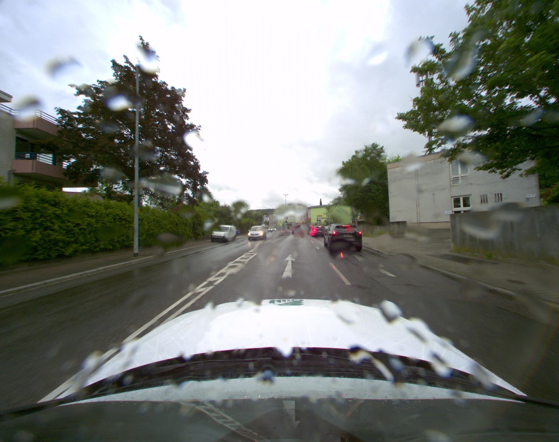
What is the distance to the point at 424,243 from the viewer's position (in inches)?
526

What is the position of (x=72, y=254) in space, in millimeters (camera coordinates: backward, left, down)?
(-9469, 9532, 1552)

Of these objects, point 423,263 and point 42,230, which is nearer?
point 423,263

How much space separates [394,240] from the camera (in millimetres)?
16500

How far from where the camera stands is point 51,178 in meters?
14.4

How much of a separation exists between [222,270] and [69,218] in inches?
316

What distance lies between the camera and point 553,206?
5870 mm

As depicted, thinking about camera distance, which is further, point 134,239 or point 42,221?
point 134,239

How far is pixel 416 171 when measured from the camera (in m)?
25.7

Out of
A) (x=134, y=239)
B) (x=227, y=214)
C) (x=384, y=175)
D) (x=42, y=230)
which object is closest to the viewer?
(x=42, y=230)

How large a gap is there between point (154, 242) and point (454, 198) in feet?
105

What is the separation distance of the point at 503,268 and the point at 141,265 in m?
12.9

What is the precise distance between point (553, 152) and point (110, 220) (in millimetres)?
21809

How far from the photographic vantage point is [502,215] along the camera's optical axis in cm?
731

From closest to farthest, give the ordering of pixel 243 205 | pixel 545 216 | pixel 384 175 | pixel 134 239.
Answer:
pixel 545 216 → pixel 134 239 → pixel 384 175 → pixel 243 205

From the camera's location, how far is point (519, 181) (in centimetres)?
1966

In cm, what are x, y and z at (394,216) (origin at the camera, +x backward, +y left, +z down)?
(-2744, -1455, -42)

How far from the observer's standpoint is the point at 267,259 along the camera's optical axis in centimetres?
885

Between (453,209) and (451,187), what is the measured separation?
2438 millimetres

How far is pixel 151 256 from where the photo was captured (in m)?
11.2

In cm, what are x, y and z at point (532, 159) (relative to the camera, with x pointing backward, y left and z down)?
(-949, -1129, -271)

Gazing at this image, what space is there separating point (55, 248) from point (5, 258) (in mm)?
1432
